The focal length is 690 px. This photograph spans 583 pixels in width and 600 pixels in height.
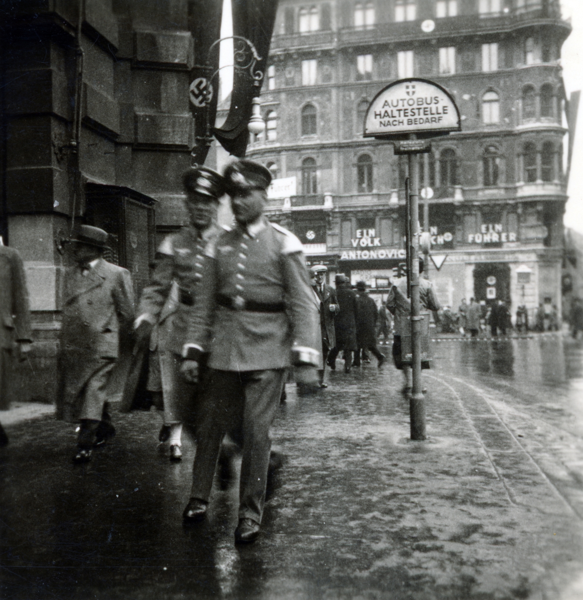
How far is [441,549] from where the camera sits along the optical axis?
11.1 ft

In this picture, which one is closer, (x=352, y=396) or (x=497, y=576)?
(x=497, y=576)

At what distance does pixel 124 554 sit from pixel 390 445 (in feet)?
9.91

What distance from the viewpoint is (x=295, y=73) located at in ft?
81.1

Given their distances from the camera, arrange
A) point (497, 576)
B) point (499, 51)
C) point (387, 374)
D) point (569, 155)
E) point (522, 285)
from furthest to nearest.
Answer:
point (522, 285) → point (499, 51) → point (387, 374) → point (569, 155) → point (497, 576)

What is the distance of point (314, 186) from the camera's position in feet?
133

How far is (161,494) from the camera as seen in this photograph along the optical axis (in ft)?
14.2

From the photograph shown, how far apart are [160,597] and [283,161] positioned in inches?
1465

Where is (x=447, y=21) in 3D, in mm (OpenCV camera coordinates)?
(3156, -5639, 13898)

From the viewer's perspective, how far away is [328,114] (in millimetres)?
26797

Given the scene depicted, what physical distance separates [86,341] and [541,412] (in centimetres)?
519

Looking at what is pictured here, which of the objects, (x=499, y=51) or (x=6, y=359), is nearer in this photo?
(x=6, y=359)

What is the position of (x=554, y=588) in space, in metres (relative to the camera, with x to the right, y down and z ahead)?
(1.12, 1.23, 2.92)

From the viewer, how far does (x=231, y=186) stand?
3807mm

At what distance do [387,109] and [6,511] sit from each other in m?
4.41

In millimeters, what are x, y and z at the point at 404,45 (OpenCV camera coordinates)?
(2502, -5603, 15133)

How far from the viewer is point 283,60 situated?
70.1ft

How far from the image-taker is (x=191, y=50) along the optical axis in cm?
1013

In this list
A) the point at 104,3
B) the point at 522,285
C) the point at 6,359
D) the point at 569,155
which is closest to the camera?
the point at 6,359

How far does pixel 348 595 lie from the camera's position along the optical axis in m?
2.86

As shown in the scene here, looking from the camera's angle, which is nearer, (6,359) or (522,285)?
(6,359)

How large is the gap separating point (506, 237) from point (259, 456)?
1508 inches

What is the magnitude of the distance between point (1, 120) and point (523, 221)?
36108 millimetres
